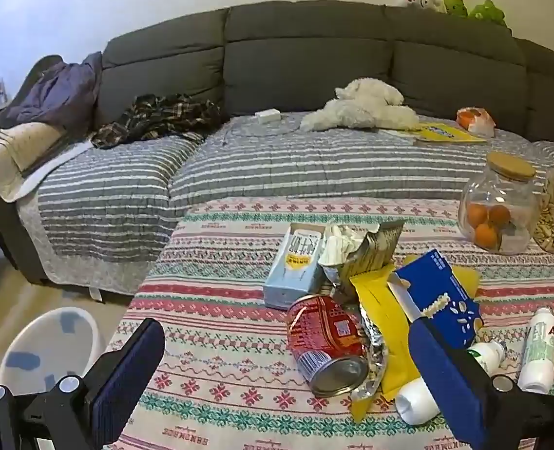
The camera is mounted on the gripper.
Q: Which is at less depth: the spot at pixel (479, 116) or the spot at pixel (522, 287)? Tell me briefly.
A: Pretty sure it's the spot at pixel (522, 287).
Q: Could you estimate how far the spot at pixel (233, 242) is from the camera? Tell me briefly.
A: The spot at pixel (233, 242) sits about 42.3 centimetres away.
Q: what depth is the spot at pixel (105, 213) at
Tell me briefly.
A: Approximately 58.2 centimetres.
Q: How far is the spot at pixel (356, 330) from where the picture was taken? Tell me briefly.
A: Depth: 25.1 centimetres.
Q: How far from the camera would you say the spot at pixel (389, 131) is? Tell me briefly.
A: The spot at pixel (389, 131) sits about 64.1 centimetres away.
